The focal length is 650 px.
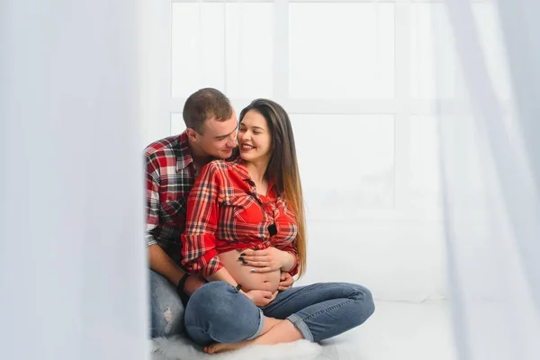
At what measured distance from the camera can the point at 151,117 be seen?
2635mm

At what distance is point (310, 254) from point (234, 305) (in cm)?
105

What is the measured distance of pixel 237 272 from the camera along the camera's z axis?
171 cm

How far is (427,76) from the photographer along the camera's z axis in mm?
2730

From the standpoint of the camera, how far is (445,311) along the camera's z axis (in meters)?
2.33

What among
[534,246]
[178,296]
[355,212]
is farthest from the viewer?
[355,212]

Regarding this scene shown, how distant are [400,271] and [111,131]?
2.08 m

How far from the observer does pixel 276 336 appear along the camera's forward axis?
1.65m

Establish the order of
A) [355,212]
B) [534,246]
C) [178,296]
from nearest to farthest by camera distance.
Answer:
[534,246] < [178,296] < [355,212]

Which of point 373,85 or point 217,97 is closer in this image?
point 217,97

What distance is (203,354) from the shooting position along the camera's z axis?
1.59 metres

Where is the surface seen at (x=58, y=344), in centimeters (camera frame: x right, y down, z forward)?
(-20, 15, 60)

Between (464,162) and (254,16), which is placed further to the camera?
(254,16)

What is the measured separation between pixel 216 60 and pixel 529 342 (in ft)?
7.03

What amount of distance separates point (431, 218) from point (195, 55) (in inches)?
46.5

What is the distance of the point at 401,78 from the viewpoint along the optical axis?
2.83 meters

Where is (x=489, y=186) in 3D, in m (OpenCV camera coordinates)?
(0.26, 0.01, 0.77)

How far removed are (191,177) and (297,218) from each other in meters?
0.32

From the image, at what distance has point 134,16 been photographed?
66cm

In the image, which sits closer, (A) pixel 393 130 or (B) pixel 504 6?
(B) pixel 504 6

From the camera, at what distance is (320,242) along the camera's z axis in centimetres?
259

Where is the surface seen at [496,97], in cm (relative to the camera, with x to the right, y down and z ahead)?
(27, -10, 77)

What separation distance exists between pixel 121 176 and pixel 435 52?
436mm
